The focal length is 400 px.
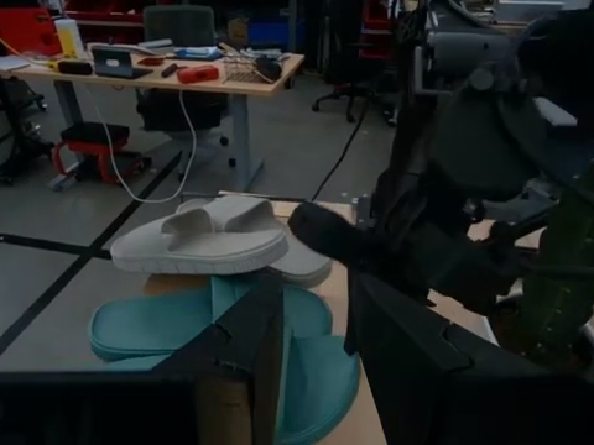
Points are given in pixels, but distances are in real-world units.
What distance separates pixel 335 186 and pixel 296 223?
238.8 centimetres

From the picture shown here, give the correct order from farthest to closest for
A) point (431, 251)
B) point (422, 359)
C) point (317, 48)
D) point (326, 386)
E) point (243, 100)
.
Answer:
1. point (317, 48)
2. point (243, 100)
3. point (326, 386)
4. point (431, 251)
5. point (422, 359)

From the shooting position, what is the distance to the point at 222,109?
254.5 centimetres

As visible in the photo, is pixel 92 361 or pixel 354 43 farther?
pixel 354 43

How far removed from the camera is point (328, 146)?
318.1cm

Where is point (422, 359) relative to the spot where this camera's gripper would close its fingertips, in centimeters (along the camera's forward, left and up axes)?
(-4.7, -1.4, -0.1)

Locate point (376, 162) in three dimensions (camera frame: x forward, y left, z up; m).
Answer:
(2.986, -0.587, 0.443)

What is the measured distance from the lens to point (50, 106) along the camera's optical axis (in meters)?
3.419

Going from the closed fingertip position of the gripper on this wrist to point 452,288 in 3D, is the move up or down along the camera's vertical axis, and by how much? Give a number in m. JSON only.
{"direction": "down", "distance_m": 0.027}

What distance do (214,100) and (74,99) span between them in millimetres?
956

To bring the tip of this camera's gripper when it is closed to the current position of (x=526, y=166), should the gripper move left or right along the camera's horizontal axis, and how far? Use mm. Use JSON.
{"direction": "right", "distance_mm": 132}

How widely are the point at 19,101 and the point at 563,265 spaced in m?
3.332

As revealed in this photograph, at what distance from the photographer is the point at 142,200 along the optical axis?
2.479 metres

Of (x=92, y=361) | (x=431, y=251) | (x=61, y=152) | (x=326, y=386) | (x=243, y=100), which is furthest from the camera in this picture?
(x=61, y=152)

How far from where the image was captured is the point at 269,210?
0.576 meters

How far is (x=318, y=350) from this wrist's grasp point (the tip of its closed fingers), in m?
0.297

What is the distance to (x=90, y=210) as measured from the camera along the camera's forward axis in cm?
238.3

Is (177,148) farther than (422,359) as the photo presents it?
Yes

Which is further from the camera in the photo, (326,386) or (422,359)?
(326,386)

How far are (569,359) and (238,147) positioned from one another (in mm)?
2174

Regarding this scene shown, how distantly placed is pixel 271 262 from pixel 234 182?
2269 mm

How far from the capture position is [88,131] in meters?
2.551

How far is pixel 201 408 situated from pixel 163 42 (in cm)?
271.3

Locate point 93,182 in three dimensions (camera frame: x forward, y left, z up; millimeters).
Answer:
(2659, 1382, 273)

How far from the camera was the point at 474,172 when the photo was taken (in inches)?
9.58

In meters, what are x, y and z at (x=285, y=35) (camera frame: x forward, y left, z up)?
(4.365, 0.131, 2.044)

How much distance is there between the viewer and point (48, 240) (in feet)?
6.997
